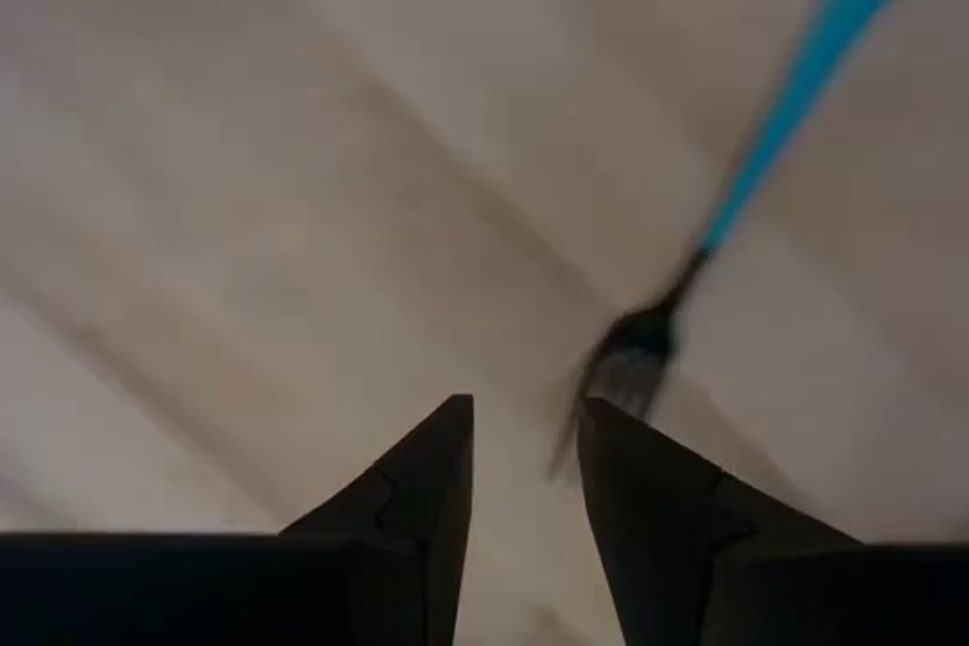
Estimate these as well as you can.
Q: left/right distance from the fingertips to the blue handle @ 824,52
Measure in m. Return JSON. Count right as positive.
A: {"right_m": 0.077}
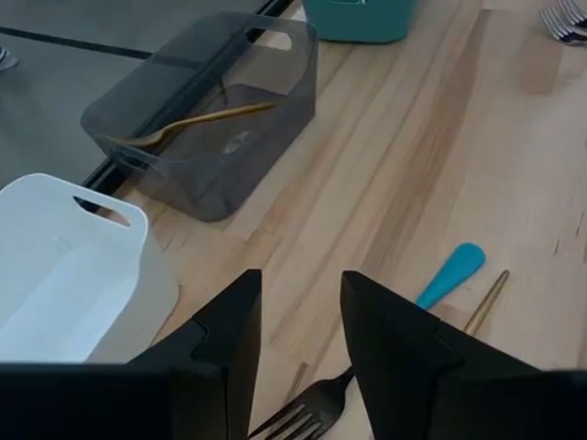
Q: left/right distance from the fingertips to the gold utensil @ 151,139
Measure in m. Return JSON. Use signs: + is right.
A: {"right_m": -0.117}
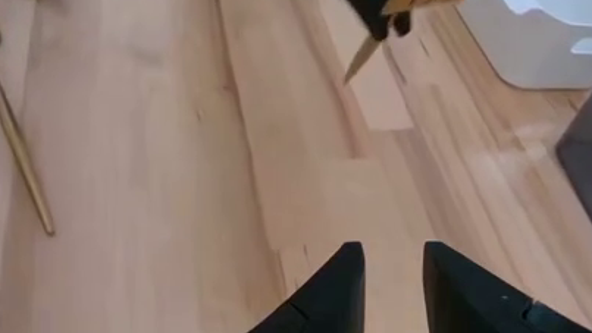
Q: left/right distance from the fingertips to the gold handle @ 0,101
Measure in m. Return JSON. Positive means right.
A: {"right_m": -0.233}
